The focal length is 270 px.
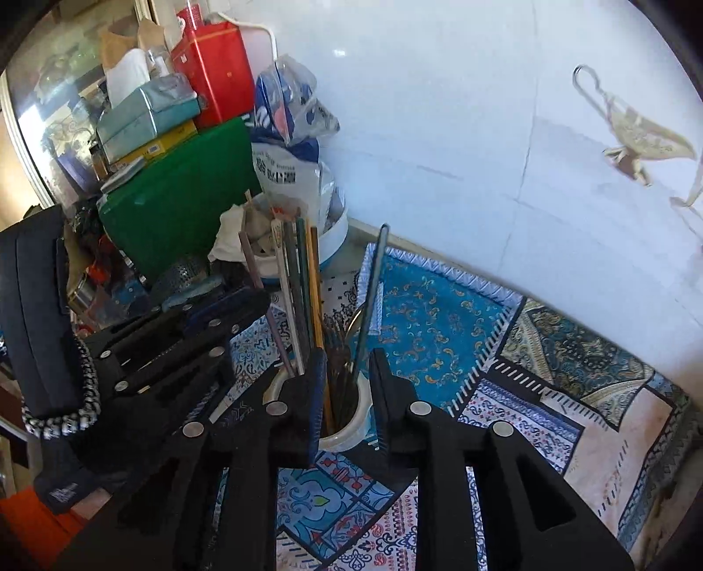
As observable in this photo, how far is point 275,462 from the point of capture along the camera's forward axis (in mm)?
64

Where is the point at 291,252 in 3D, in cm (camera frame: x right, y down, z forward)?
(-4.3, -3.1, 21.7)

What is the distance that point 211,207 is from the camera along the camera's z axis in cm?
40.2

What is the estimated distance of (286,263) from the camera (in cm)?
22.1

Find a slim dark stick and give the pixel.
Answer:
(371, 290)

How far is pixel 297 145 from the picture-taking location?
0.243 meters

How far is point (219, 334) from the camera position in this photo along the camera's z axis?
12.7 centimetres

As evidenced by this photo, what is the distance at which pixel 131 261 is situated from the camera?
1.139 ft

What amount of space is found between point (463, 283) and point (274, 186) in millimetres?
271

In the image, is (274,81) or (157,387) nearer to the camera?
(157,387)

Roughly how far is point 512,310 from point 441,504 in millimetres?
326

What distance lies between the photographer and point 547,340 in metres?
0.280

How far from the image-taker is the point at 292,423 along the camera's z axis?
0.076m

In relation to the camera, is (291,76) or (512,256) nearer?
(291,76)

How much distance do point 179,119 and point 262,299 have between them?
38.1 centimetres

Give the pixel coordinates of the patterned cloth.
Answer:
[440,324]

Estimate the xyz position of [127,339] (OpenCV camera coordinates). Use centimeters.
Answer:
(-12.5, 2.9, 11.8)

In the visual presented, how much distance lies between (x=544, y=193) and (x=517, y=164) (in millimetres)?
39

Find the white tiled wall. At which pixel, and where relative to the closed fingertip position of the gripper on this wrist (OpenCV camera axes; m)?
[440,131], offset (0.099, -0.202, 0.106)
